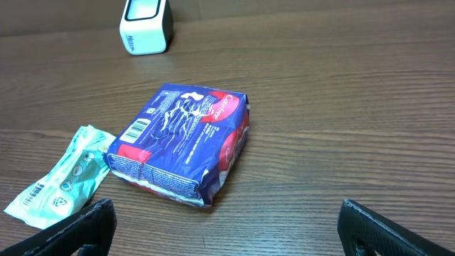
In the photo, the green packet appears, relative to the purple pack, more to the left.
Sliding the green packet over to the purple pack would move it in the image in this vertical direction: up.
